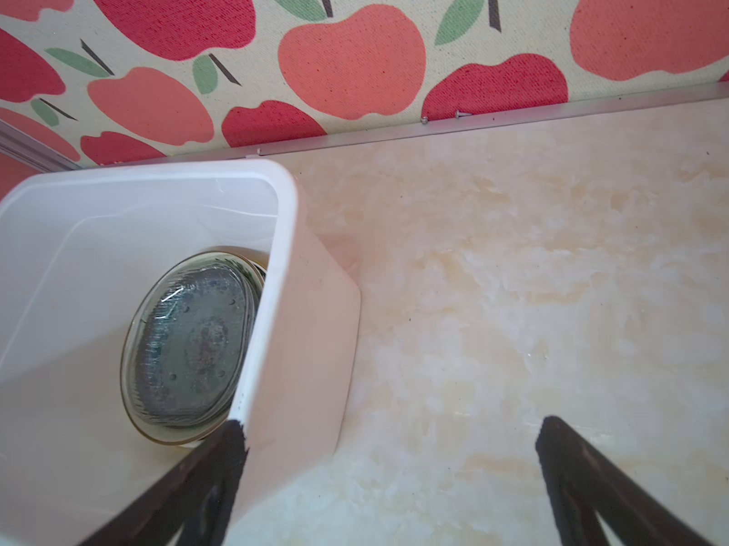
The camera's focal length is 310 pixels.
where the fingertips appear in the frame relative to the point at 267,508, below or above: above
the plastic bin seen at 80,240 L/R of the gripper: left
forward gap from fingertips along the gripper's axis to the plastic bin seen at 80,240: 24 centimeters
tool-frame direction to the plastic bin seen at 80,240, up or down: down
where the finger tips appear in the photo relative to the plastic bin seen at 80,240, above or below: below
